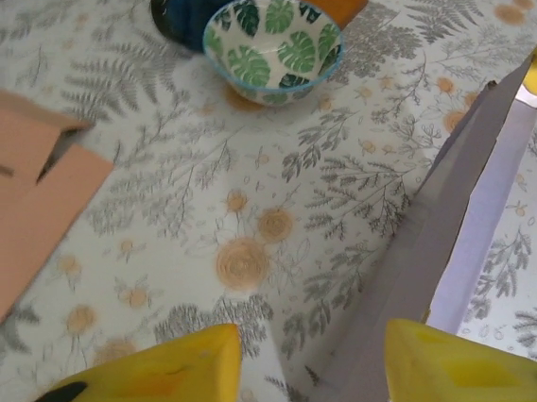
[request] Is the dark blue mug near x=183, y=2 farther from the gripper's fingertips than 20 cm, taking the shortest straight path?
[reply] Yep.
[request] Can you tell me whether the leaf-patterned bowl near x=274, y=44 is within 20 cm of the gripper's fingertips in a straight line?
[reply] Nope.
